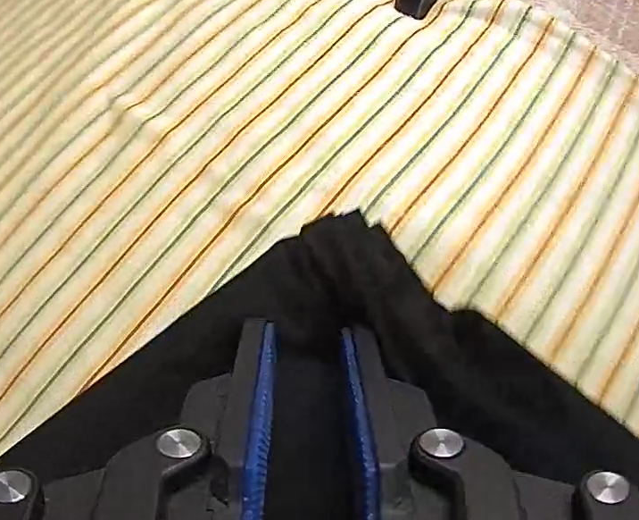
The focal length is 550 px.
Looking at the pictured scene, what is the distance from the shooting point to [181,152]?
0.569 ft

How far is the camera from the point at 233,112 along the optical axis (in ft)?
0.587

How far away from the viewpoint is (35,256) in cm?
16.7

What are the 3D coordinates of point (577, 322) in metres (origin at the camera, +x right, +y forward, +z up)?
(0.076, 0.149, -0.020)

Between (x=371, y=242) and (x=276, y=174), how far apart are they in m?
0.041

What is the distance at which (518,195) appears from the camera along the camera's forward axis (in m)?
0.162

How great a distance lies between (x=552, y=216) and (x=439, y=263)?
1.54 inches

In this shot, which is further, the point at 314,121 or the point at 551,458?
the point at 314,121

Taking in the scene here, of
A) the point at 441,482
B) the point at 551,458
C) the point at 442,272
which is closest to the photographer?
the point at 441,482

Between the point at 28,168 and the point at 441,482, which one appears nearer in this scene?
the point at 441,482

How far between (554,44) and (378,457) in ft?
0.549

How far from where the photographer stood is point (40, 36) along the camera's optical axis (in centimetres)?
20.1

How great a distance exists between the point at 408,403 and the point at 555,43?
0.154 meters

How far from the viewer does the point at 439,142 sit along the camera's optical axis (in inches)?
6.71

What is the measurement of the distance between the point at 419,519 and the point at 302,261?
0.089 m

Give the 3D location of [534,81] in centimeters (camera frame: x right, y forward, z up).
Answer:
(7.6, 17.5, 6.1)

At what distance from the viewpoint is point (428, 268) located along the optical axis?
0.158 metres

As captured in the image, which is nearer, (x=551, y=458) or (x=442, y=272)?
(x=551, y=458)

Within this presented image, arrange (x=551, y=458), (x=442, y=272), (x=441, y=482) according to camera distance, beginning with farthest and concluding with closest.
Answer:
(x=442, y=272) → (x=551, y=458) → (x=441, y=482)

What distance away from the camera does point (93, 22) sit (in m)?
0.199

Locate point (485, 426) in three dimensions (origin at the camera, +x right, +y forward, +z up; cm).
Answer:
(4.0, 12.4, -4.0)

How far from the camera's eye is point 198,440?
0.080 m

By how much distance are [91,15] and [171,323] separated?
142 millimetres
